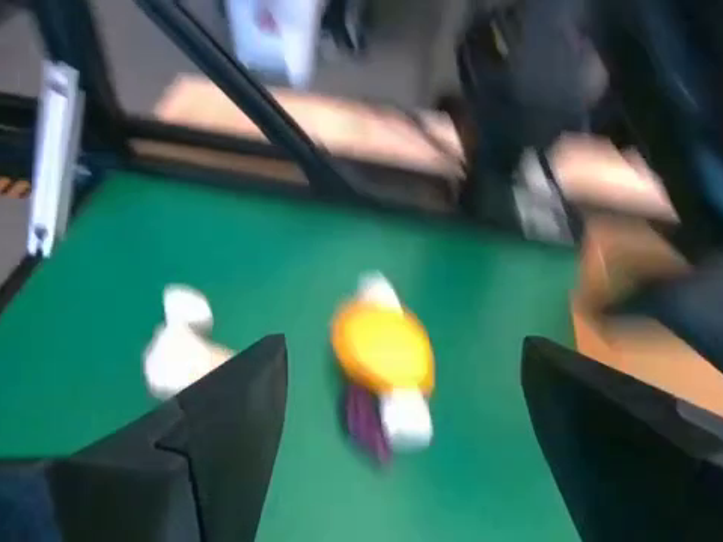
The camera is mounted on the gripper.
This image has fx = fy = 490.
foreground pick, the orange fruit at pixel (381, 347) vs pixel (324, 160)	the orange fruit at pixel (381, 347)
pixel (481, 387) depth estimate	357mm
viewer distance to pixel (309, 505)	285mm
point-to-point distance pixel (564, 82)–the orange fruit at pixel (381, 347)	231mm
pixel (493, 312) range from camera	407mm
